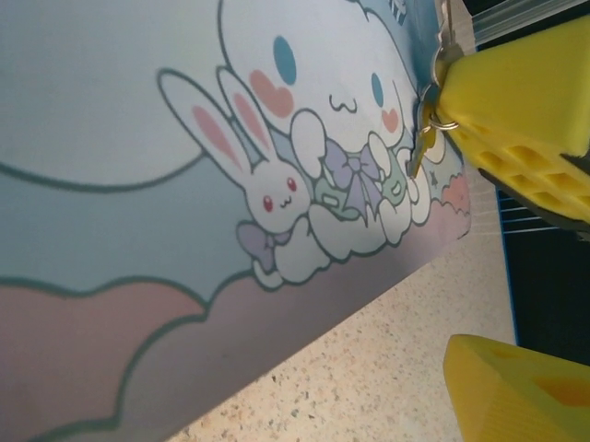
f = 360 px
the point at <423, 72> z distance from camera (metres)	0.109
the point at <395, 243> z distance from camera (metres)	0.084
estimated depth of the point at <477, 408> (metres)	0.079
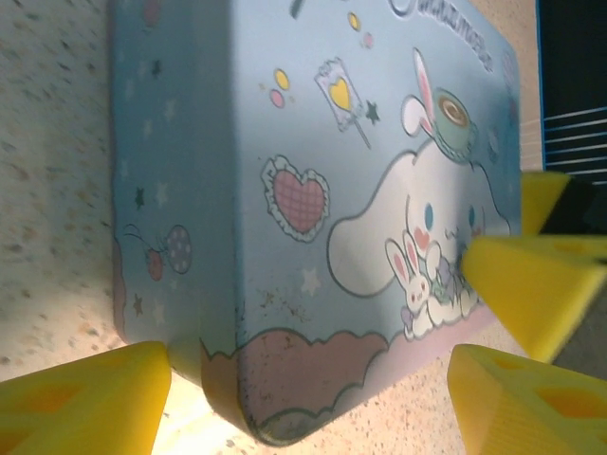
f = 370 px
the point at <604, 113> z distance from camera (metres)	0.548
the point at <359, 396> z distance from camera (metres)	0.088
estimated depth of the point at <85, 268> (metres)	0.113
